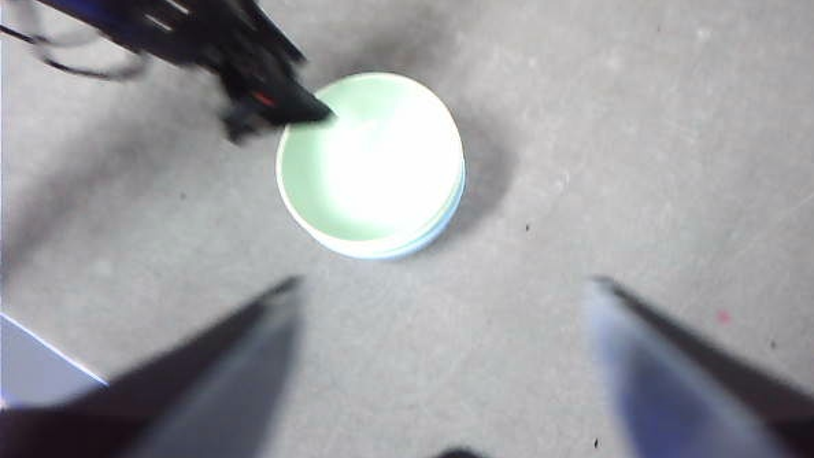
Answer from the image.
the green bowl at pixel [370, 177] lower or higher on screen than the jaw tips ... Higher
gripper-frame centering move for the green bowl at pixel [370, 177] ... Left 6.5 cm / down 11.9 cm
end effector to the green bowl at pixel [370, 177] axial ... 36.4 cm
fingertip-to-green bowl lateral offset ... Left 6.5 cm
